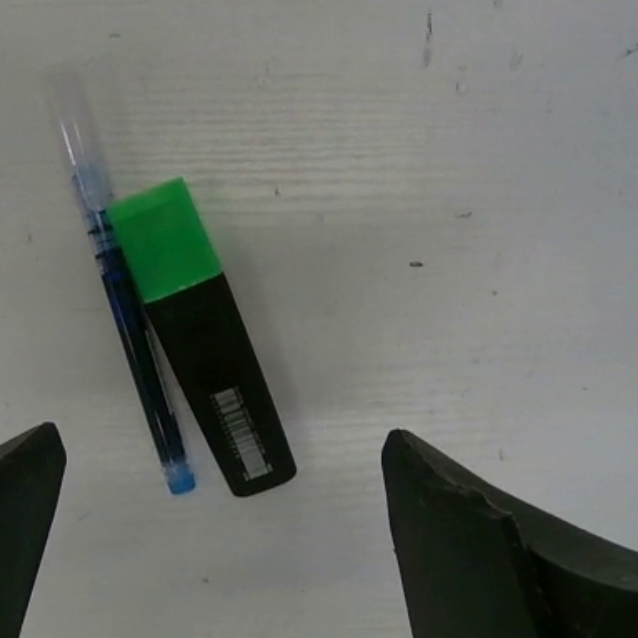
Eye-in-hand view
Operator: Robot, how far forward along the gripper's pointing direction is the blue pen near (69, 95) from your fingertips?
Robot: ~11.6 centimeters
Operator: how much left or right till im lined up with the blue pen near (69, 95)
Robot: left by 5.1 centimeters
